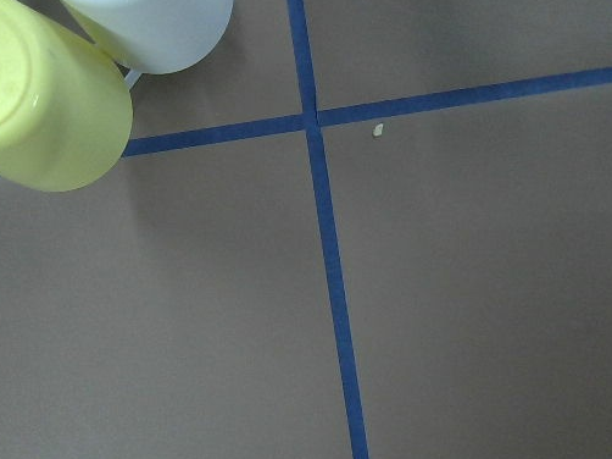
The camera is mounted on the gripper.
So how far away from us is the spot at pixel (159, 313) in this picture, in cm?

About 34.9 cm

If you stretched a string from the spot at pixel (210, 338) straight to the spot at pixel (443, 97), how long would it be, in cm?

About 20.7 cm

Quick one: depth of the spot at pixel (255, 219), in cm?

About 35.1 cm

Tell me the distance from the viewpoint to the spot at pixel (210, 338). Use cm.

About 35.0 cm

